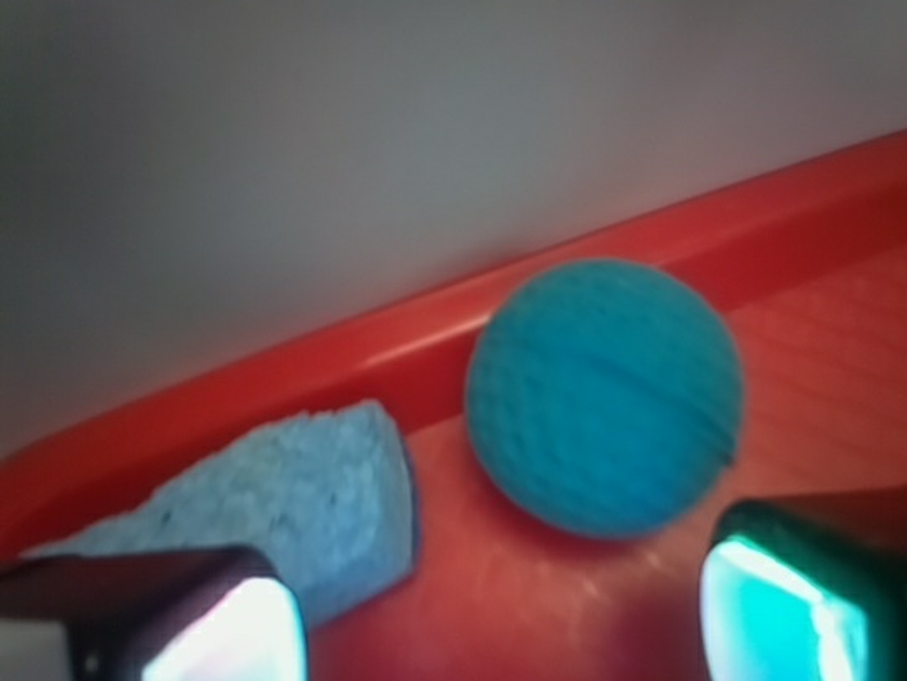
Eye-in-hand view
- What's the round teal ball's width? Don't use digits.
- Four centimetres.
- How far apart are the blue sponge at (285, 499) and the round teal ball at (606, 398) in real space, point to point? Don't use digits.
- Five centimetres.
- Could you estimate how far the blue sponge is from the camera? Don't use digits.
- Eight centimetres.
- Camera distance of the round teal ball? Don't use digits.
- Seven centimetres.
